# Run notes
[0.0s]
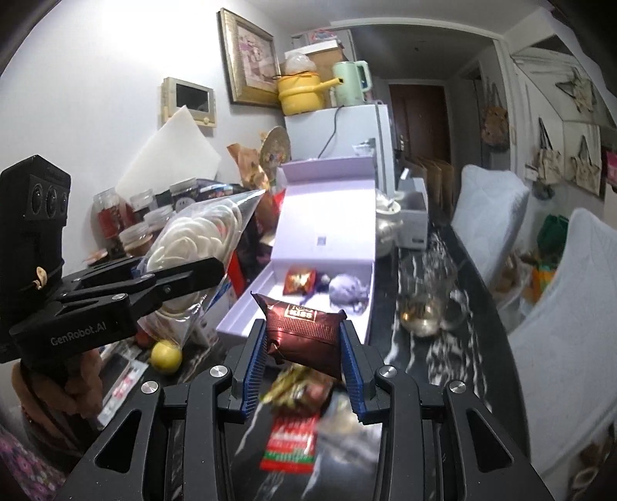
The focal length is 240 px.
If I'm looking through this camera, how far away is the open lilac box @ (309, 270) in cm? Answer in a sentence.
From the lens, the open lilac box @ (309, 270) is about 49.0 cm away.

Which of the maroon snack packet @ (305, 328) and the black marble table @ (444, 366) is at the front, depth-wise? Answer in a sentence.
Of the two, the maroon snack packet @ (305, 328) and the black marble table @ (444, 366), the one nearest the camera is the maroon snack packet.

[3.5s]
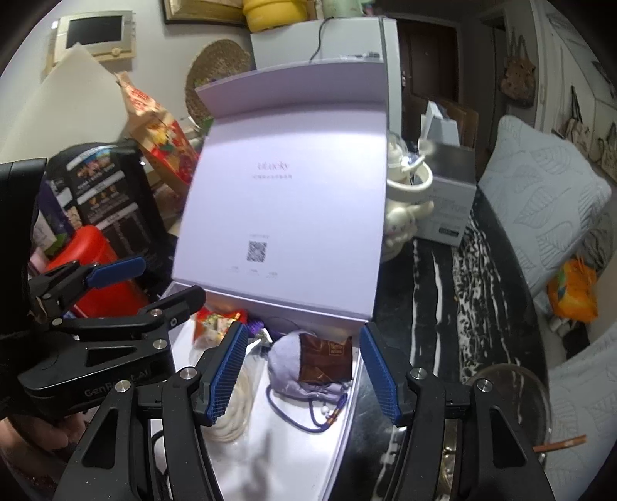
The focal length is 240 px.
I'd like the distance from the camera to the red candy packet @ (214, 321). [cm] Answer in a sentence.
The photo places the red candy packet @ (214, 321) at a depth of 22.9 cm.

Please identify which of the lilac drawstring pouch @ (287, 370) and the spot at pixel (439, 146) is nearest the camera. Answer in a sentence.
Looking at the lilac drawstring pouch @ (287, 370) and the spot at pixel (439, 146), the camera sits closer to the lilac drawstring pouch @ (287, 370).

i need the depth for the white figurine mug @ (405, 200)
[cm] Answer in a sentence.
From the lens, the white figurine mug @ (405, 200) is about 21.4 cm away.

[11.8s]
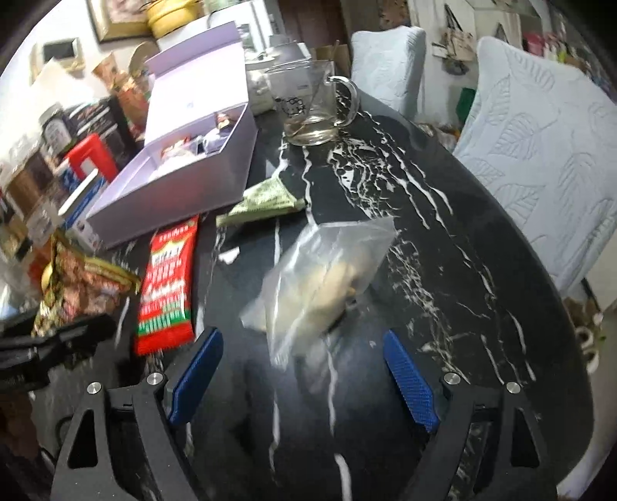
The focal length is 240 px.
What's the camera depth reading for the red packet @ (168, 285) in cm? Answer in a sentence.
From the lens, the red packet @ (168, 285) is about 16.3 cm away.

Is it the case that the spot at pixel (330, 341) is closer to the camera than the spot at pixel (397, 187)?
yes

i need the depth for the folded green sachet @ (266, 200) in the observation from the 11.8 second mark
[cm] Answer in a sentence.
In camera coordinates, the folded green sachet @ (266, 200) in the observation from the 11.8 second mark has a depth of 18.8 cm.

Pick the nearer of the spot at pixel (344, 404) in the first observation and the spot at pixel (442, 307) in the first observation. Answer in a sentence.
Weighing the spot at pixel (344, 404) in the first observation against the spot at pixel (442, 307) in the first observation for camera distance, the nearer is the spot at pixel (344, 404) in the first observation.

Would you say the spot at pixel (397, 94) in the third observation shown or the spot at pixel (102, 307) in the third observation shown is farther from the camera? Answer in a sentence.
Comparing how far the spot at pixel (397, 94) in the third observation shown and the spot at pixel (102, 307) in the third observation shown are from the camera, the farther is the spot at pixel (397, 94) in the third observation shown.

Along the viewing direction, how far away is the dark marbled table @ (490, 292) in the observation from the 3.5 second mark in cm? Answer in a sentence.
The dark marbled table @ (490, 292) in the observation from the 3.5 second mark sits 24.5 cm from the camera.

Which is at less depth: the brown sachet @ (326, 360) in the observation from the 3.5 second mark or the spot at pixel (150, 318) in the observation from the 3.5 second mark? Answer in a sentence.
Of the two, the brown sachet @ (326, 360) in the observation from the 3.5 second mark and the spot at pixel (150, 318) in the observation from the 3.5 second mark, the one nearest the camera is the spot at pixel (150, 318) in the observation from the 3.5 second mark.

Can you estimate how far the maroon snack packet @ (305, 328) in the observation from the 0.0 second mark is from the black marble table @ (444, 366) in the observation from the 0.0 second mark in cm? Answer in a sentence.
From the black marble table @ (444, 366) in the observation from the 0.0 second mark to the maroon snack packet @ (305, 328) in the observation from the 0.0 second mark it is 28.1 cm.

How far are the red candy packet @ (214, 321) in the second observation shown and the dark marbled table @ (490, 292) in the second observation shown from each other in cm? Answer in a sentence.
The estimated distance from the dark marbled table @ (490, 292) in the second observation shown to the red candy packet @ (214, 321) in the second observation shown is 34.3 cm.

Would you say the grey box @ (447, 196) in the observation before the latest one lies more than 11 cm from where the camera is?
yes

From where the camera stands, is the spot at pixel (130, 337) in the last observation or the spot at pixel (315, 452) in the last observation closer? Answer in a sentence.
Of the spot at pixel (130, 337) in the last observation and the spot at pixel (315, 452) in the last observation, the shallower in depth is the spot at pixel (315, 452) in the last observation.

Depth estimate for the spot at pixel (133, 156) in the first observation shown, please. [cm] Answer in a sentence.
The distance from the camera to the spot at pixel (133, 156) in the first observation shown comes out to 43.0 cm.

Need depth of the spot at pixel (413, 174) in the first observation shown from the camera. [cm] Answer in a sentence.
The spot at pixel (413, 174) in the first observation shown sits 112.5 cm from the camera.

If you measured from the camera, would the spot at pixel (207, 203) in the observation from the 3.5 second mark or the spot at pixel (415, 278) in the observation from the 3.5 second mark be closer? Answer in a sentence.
When the spot at pixel (207, 203) in the observation from the 3.5 second mark and the spot at pixel (415, 278) in the observation from the 3.5 second mark are compared by distance to the camera, the closer is the spot at pixel (207, 203) in the observation from the 3.5 second mark.

